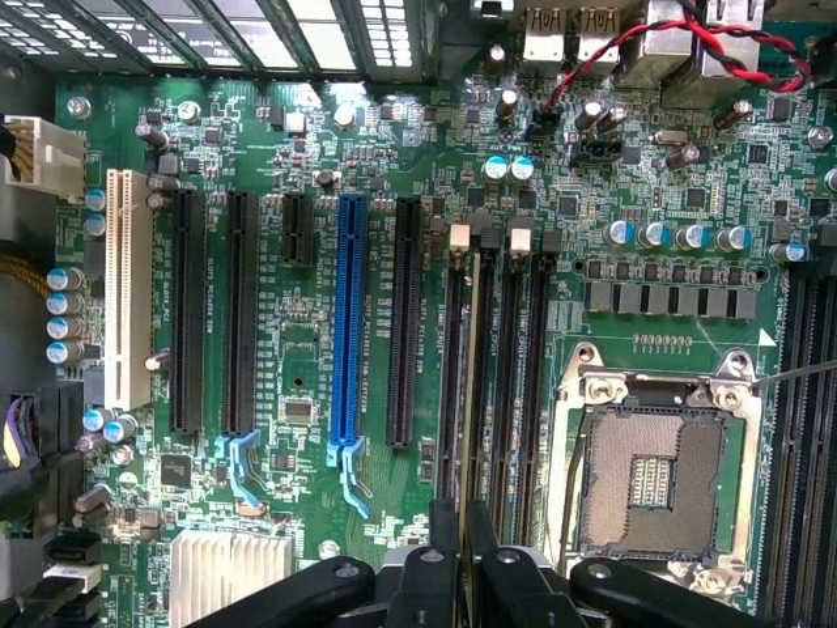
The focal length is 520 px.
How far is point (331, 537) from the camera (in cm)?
20.1
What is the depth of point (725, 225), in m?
0.188
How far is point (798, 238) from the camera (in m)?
0.187
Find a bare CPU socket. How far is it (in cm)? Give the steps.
Location: (654, 478)
Edges: (651, 559), (660, 407)
Size in the image = sqrt((660 - 651)^2 + (559 - 407)^2) = 152 px
Real size ≈ 5.9 cm
Depth = focal length * real size / size in the image = 520 * 5.9 / 152 = 20.2 cm
